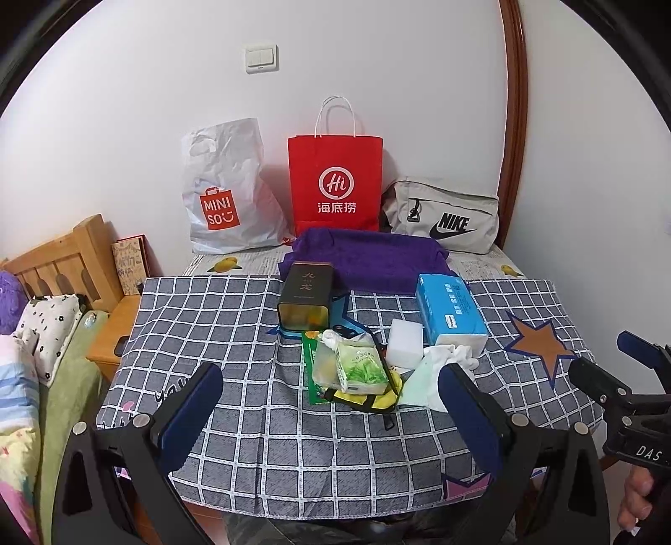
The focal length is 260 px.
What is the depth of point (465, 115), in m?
0.59
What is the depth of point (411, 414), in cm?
29.7
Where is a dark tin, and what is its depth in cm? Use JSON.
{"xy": [306, 299], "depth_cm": 38.8}
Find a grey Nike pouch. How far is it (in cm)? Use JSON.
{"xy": [444, 218], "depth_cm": 61.2}
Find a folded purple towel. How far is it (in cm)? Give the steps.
Position in the image: (373, 258)
Endpoints: (283, 258), (449, 267)
Span in the image = sqrt((449 - 283)^2 + (267 - 258)^2) = 166 px
Real span ≈ 36.3 cm
Depth = focal length * real span / span in the image = 260 * 36.3 / 166 = 56.9 cm
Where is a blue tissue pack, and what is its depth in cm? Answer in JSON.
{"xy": [450, 308], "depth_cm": 37.4}
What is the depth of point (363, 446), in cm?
26.0
